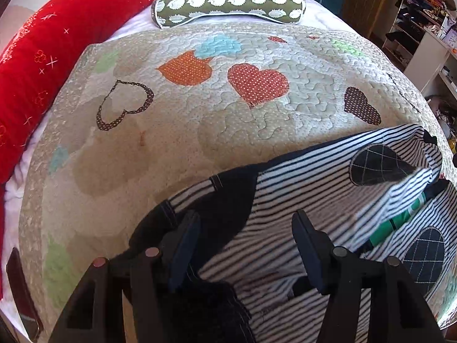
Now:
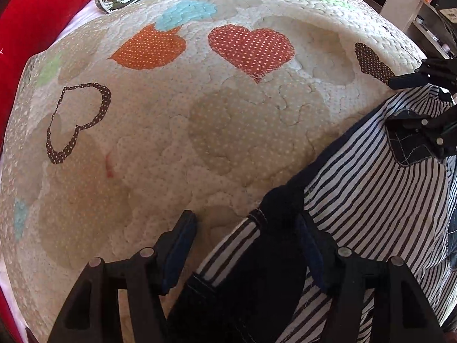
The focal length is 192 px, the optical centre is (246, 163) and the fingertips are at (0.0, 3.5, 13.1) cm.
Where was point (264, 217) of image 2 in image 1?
[220, 182]
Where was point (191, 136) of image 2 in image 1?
[199, 133]
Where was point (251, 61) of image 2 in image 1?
[252, 93]
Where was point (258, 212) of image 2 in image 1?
[216, 177]
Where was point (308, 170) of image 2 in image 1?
[264, 164]
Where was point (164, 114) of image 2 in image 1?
[185, 117]
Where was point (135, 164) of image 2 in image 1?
[159, 142]
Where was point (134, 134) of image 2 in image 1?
[163, 125]
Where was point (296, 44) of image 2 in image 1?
[293, 84]
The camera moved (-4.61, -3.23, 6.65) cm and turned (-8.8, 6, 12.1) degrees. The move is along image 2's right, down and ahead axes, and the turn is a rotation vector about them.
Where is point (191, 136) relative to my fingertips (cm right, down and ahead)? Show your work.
Same point in image 1: (199, 133)
Lens distortion: small
With the camera's turn undone = (199, 133) rotated by (8.8, -6, -12.1) degrees = (166, 114)
Parallax in x = 166 - 191 = -25 px
Pixels from centre = 166 - 246 = -80 px
Depth = (focal length · move right - pixels from centre · move ahead) / parallax = (192 · (-4.61) - (-80) · 6.65) / (-25) = (-885.12 - (-532)) / (-25) = -353.12 / (-25) = 14.1 cm
Right of the camera ≈ -4.2 cm
Down from the camera ≈ -2.1 cm
Offset = (right, down, depth) - fingertips = (-4.2, -2.1, 14.1) - (0.0, 3.5, 13.1) = (-4.2, -5.6, 1.0) cm
Would closing now pinch that exact spot? no
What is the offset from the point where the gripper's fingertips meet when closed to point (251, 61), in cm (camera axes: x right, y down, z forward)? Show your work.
Same point in image 1: (252, 93)
Lens distortion: large, but it mostly cancels out here
With the camera's turn undone = (252, 93) rotated by (8.8, -6, -12.1) degrees = (212, 59)
Parallax in x = 212 - 251 = -39 px
Pixels from centre = 212 - 246 = -34 px
Depth = (focal length · move right - pixels from centre · move ahead) / parallax = (192 · (-4.61) - (-34) · 6.65) / (-39) = (-885.12 - (-226.1)) / (-39) = -659.02 / (-39) = 16.9 cm
Right of the camera ≈ 0.5 cm
Down from the camera ≈ -9.9 cm
Offset = (right, down, depth) - fingertips = (0.5, -9.9, 16.9) - (0.0, 3.5, 13.1) = (0.5, -13.4, 3.8) cm
Would closing now pinch that exact spot? no
